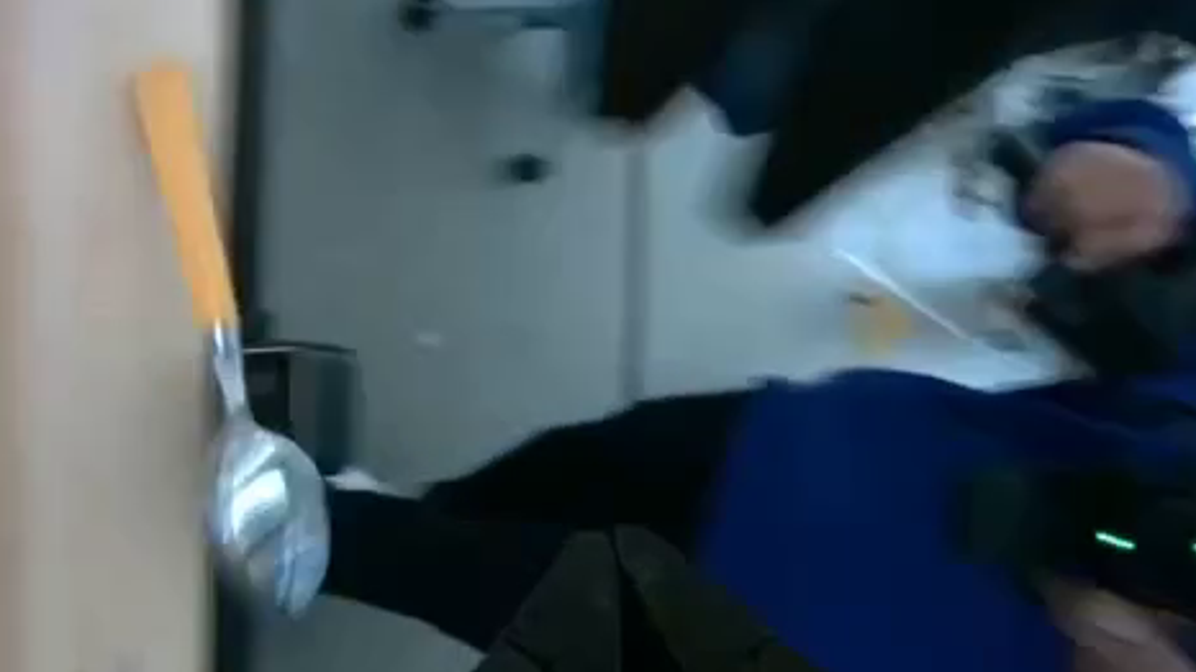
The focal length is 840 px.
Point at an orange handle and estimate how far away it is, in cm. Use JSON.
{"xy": [165, 93], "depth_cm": 29.9}
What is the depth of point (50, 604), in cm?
26.7
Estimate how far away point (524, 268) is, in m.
1.795
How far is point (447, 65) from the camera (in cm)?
159.2
